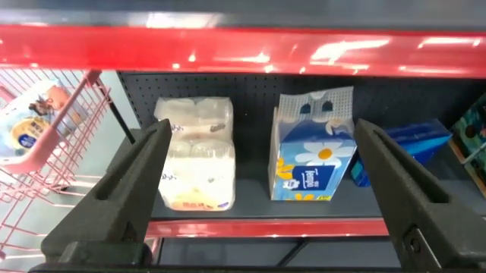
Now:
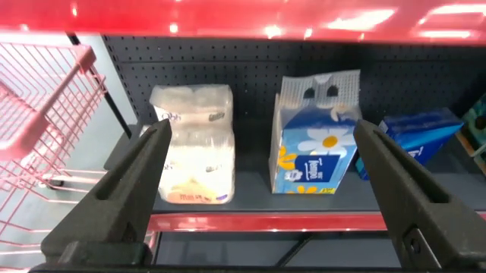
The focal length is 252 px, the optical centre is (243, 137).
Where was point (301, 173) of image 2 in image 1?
[298, 182]
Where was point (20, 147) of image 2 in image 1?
[34, 160]
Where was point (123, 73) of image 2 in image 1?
[127, 85]
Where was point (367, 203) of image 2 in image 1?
[363, 209]
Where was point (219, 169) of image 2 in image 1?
[220, 179]
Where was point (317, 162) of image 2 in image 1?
[313, 172]
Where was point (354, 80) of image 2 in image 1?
[347, 96]
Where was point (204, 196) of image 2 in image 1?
[206, 203]
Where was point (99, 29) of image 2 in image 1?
[113, 65]
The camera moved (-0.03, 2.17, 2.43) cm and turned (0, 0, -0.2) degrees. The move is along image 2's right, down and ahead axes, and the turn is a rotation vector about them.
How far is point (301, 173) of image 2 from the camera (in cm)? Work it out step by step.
Match in image 1: (298, 182)
Lens distortion: small
With the camera's turn undone = (298, 182) rotated by (0, 0, 0.2) degrees = (298, 182)
Shift in y = 182 - 173 = 9 px, too small to triangulate
Depth: about 48.1 cm
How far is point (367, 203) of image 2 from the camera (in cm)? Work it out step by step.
Match in image 1: (363, 209)
Lens distortion: small
With the camera's turn undone = (363, 209) rotated by (0, 0, 0.2) degrees = (363, 209)
Shift in y = 209 - 203 = 6 px, too small to triangulate
Depth: about 53.4 cm
